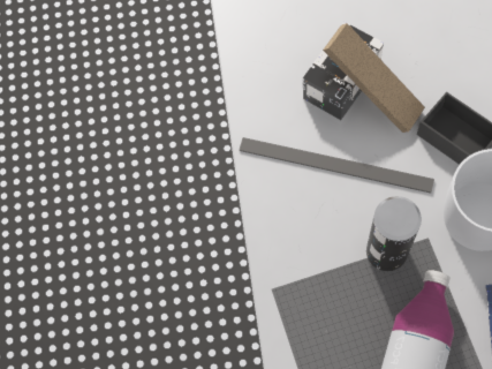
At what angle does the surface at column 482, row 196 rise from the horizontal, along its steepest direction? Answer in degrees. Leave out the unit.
0
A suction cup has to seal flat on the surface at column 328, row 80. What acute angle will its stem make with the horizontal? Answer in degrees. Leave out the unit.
90
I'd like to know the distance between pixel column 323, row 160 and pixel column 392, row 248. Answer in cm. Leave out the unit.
19.6
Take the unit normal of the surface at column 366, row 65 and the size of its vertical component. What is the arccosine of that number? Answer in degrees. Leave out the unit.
36
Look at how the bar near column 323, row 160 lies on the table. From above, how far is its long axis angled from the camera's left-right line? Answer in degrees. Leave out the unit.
15
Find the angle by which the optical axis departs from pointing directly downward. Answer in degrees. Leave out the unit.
23
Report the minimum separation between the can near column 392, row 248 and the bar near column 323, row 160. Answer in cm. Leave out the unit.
6.6
